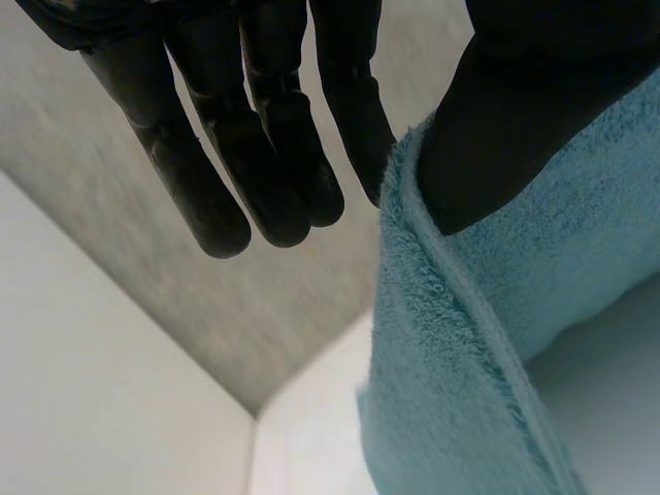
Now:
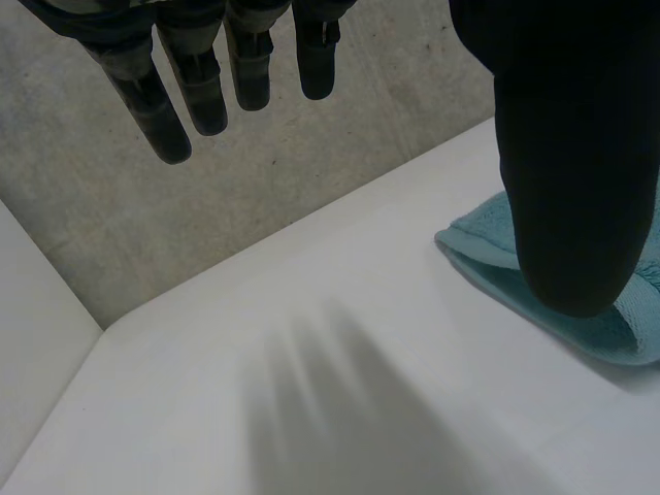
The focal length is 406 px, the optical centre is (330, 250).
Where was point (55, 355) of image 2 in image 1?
[229, 454]
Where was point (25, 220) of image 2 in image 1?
[174, 334]
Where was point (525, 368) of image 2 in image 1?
out of view
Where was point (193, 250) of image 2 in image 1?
[315, 328]
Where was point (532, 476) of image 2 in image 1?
out of view
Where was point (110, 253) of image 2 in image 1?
[246, 347]
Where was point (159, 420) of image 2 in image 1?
out of view
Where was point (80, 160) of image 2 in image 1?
[208, 273]
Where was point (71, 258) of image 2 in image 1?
[215, 358]
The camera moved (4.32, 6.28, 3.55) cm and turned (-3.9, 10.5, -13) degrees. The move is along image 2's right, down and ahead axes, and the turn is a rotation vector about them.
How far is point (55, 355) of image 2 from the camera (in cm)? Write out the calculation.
Same point in image 1: (229, 454)
Lens distortion: small
Without the rotation = (229, 454) rotated by (3.9, -10.5, 13) degrees = (107, 397)
Shift in x = 107 − 55 = 52 px
Pixels from centre = 107 − 330 = -223 px
Depth = (focal length × move right − pixels from centre × move ahead) / shift = (406 × 4.32 − (-223) × 3.55) / 52 = (1753.92 − (-791.65)) / 52 = 2545.57 / 52 = 49.0 cm
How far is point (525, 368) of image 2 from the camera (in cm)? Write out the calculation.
Same point in image 1: out of view, so can't triangulate
Depth ≈ 21.7 cm
